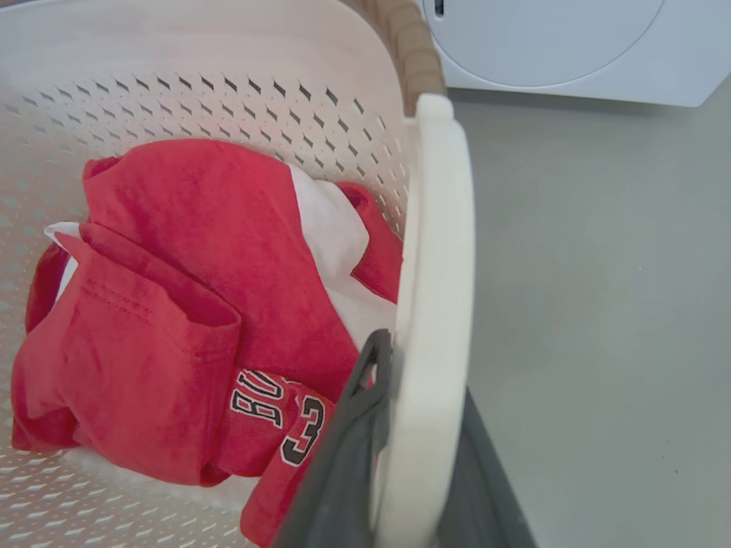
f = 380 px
The surface at (60, 135) to the surface at (178, 360), how far? Give it in m. Answer in JSON. -> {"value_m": 0.171}
Give the 3D distance separating the surface at (172, 126) and the surface at (113, 33). Give it in m. Answer in JSON. -> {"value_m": 0.046}
How far do you reckon the surface at (14, 278) is from the surface at (179, 323)? Give it in m. Answer in JSON. -> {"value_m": 0.166}
For the surface at (113, 33) and the surface at (179, 323), which is farther from the camera? Answer in JSON. -> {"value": "surface at (113, 33)"}
Which sits in front relative to the camera, the surface at (70, 361) or the surface at (60, 135)? Answer in JSON. -> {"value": "surface at (70, 361)"}
what is distance of the surface at (172, 126) to the camera
Give it in m. Answer in JSON. -> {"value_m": 0.215}
